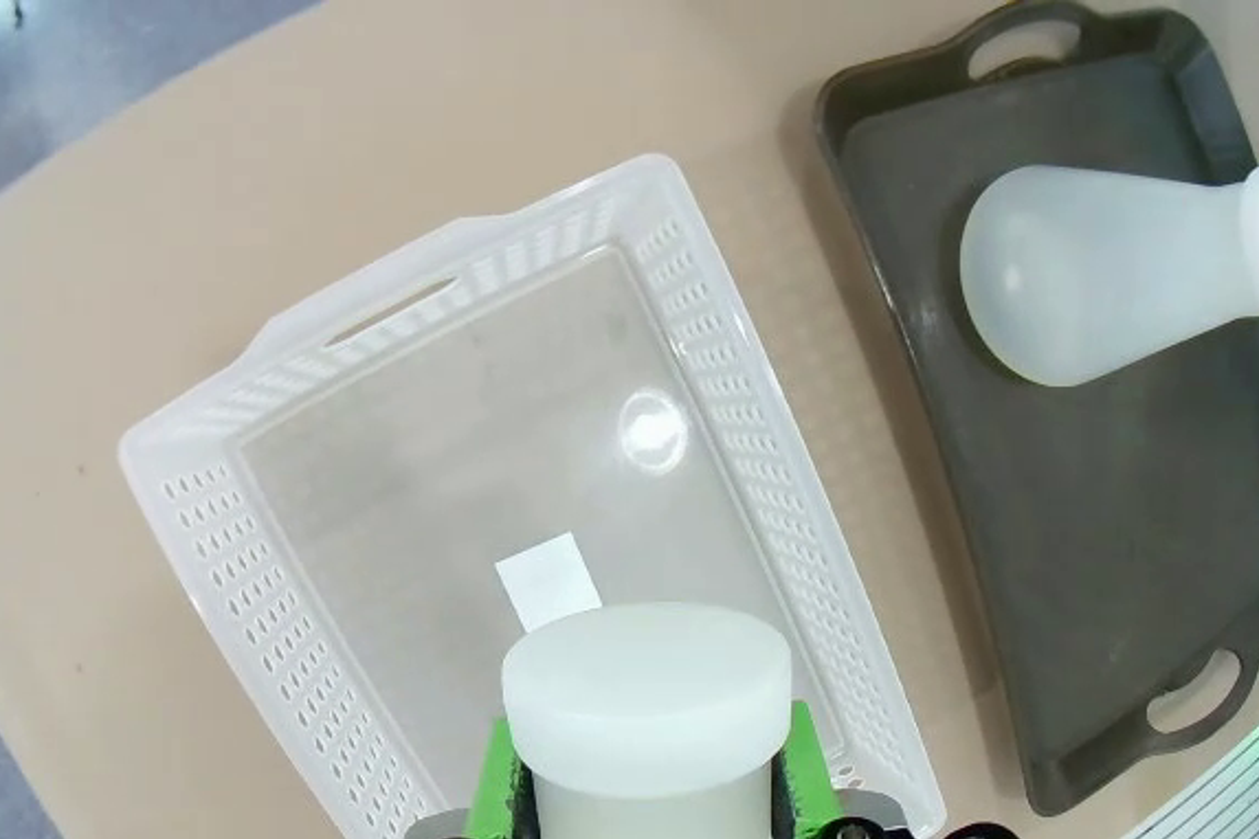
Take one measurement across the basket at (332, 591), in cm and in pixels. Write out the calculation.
Actual size ≈ 21.1 cm
Edges: (257, 710), (816, 473)
Size in pixels = √((816 − 257)² + (710 − 473)²) = 607 px
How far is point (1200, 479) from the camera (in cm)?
37.1
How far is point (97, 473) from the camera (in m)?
0.302
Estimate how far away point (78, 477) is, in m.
0.300
